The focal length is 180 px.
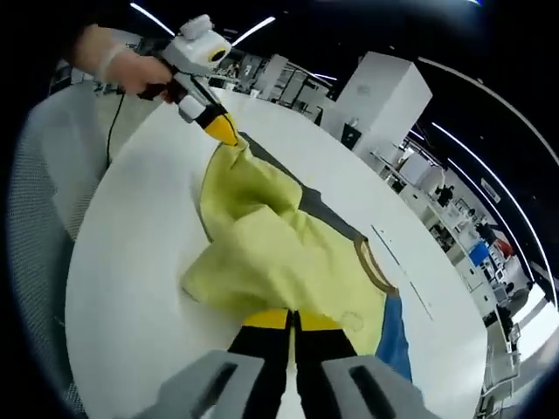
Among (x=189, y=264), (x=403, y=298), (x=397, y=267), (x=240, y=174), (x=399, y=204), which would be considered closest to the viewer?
(x=189, y=264)

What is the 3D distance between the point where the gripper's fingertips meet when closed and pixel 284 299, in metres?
0.015

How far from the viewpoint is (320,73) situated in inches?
172.81

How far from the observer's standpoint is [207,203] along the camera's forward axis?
224 millimetres

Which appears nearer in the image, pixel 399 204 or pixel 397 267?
pixel 397 267

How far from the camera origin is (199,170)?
0.952 feet

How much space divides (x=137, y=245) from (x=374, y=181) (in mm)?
949

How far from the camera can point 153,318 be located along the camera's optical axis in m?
0.114

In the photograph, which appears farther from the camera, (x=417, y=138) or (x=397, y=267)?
(x=417, y=138)

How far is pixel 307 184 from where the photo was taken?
0.433 m

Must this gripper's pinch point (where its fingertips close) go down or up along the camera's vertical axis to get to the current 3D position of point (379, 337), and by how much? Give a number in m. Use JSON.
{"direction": "down", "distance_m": 0.105}

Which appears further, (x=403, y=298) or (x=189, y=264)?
(x=403, y=298)

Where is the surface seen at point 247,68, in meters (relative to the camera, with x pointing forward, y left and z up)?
(3.875, 1.226, 4.514)

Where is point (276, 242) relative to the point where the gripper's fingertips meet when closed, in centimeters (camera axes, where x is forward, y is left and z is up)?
(3.2, 2.3, 3.8)

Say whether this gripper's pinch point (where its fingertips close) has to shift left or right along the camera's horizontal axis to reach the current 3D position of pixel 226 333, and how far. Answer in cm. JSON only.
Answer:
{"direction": "left", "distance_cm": 6.9}

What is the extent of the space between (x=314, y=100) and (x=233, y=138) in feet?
19.672

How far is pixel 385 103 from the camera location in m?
2.071

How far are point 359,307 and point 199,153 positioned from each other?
40.1 centimetres

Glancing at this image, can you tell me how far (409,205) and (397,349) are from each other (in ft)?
7.445

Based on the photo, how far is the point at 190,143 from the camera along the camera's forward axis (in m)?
0.344

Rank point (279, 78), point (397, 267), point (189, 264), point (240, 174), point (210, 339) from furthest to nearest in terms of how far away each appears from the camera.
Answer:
point (279, 78), point (397, 267), point (240, 174), point (189, 264), point (210, 339)

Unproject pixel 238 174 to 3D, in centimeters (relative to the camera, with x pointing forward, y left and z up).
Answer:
(22.6, 6.5, 6.3)

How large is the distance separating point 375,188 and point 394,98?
250.0cm

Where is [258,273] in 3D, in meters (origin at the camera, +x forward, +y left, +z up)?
(0.139, 0.024, -0.040)

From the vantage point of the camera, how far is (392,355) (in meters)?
0.180

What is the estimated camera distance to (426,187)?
3.157 m

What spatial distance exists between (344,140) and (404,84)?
1.506 meters
